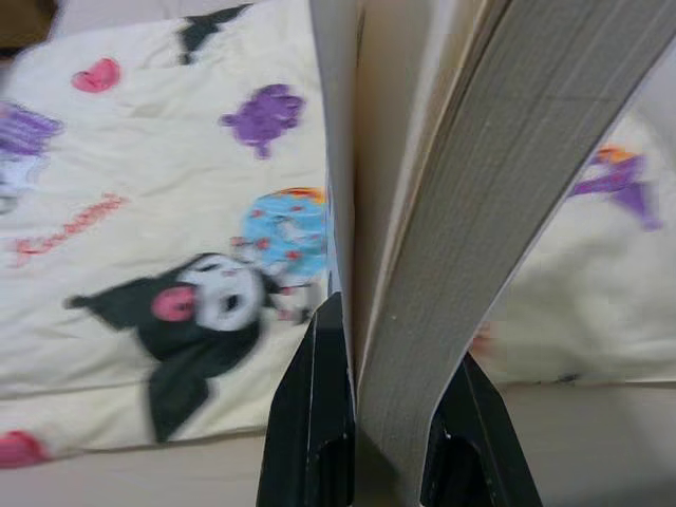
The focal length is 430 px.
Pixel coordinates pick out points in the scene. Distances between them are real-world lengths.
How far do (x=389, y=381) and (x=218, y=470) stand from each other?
400mm

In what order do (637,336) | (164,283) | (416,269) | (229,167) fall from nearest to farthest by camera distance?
(416,269) < (637,336) < (164,283) < (229,167)

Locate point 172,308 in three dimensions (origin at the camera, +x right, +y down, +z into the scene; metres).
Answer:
(-0.166, 0.061, 0.433)

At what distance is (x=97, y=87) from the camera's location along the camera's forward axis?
0.684 metres

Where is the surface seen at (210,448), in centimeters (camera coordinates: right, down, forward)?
(-12.0, 18.8, 40.7)

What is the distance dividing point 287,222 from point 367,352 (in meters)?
0.435

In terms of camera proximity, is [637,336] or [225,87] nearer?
[637,336]

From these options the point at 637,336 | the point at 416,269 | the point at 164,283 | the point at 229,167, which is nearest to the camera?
the point at 416,269

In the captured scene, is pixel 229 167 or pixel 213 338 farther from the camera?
pixel 229 167

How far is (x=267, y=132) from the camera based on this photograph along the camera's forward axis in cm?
58.5

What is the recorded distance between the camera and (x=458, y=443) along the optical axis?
0.210ft

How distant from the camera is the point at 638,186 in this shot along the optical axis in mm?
438

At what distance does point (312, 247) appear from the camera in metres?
0.465

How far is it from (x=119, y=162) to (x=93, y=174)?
37 mm

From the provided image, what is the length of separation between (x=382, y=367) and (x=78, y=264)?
0.515 metres

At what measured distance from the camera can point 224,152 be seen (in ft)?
1.891

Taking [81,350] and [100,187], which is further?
[100,187]

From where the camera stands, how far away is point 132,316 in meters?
0.434

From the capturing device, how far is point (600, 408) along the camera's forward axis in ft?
1.306

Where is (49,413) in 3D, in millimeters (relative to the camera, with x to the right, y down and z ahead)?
(-276, 158, 413)

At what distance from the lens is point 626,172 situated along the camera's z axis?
44.9 cm

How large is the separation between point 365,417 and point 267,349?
0.367m

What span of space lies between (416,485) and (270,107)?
0.596 m
